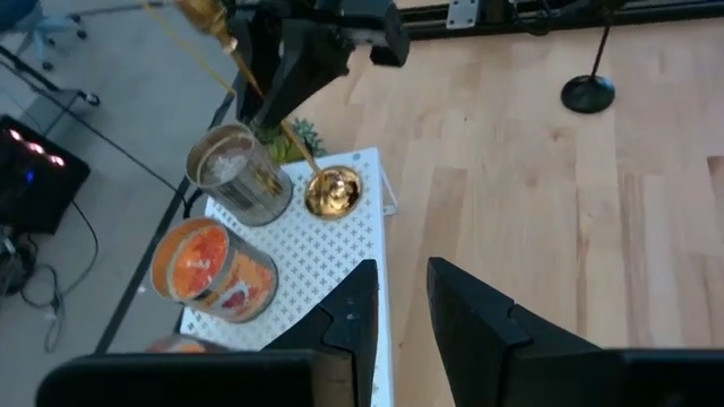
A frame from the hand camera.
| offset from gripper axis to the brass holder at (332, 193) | left: 2 inches and down: 3 inches |
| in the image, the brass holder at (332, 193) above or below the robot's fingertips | above |
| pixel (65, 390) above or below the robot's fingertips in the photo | below |
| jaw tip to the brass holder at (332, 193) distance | 11 inches |
